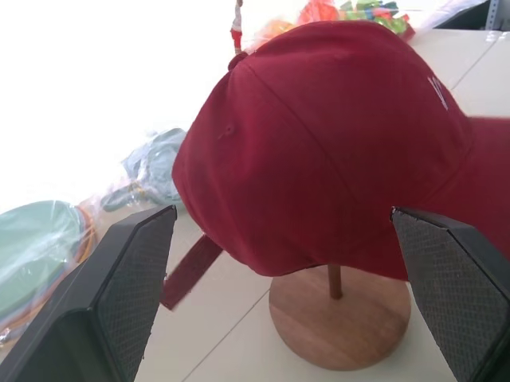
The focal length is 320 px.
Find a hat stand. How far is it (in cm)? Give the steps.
Position in the image: (339, 320)
Edges: (269, 304), (405, 332)
Apparent span = √((405 - 269)² + (332 - 304)²) = 139 px
Real span ≈ 12.8 cm
Distance from the camera = focal length · real span / apparent span = 320 · 12.8 / 139 = 29.5 cm
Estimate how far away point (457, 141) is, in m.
0.132
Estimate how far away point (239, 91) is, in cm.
14.8
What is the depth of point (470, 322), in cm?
6.6
